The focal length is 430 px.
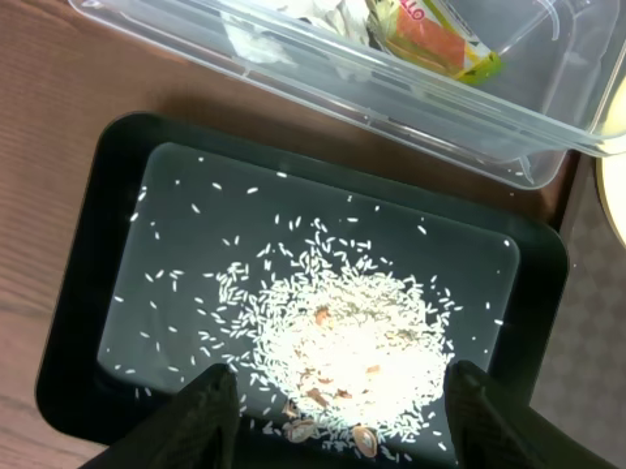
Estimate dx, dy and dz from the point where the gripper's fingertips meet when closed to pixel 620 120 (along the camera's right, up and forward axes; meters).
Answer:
(0.125, 0.082, 0.075)

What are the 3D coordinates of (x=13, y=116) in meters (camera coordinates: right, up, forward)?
(-0.192, 0.076, 0.282)

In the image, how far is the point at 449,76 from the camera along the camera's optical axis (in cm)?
24.8

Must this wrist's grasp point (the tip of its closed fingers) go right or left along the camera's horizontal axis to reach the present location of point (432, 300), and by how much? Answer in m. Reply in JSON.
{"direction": "right", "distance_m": 0.072}

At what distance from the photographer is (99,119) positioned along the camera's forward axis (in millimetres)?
278

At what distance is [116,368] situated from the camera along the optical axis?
0.280 metres

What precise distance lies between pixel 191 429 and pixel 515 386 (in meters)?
0.233

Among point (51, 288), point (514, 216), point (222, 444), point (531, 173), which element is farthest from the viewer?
point (51, 288)

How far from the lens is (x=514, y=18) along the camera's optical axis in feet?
0.850

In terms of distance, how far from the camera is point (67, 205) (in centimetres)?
28.1

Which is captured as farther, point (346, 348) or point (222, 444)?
point (346, 348)

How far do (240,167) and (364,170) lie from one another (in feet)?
0.258

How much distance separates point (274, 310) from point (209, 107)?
136mm

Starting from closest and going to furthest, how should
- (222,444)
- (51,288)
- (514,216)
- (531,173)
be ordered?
1. (222,444)
2. (514,216)
3. (531,173)
4. (51,288)

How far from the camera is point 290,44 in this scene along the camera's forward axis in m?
0.232

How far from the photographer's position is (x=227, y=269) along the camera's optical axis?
0.899 ft

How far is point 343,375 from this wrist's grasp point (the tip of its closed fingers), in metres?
0.185

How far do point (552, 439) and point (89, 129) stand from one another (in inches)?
11.78

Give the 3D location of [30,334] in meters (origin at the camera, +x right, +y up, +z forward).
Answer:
(-0.184, -0.065, 0.285)

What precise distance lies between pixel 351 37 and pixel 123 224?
0.180 metres

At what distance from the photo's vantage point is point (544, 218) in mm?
264

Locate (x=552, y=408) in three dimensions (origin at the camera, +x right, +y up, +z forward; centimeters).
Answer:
(15.6, -11.4, 26.5)

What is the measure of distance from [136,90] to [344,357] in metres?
0.217

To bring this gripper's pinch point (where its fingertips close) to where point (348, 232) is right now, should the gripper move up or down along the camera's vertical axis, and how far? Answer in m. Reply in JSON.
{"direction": "up", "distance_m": 0.035}

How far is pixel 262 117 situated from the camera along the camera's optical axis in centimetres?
27.1

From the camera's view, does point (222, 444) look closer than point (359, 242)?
Yes
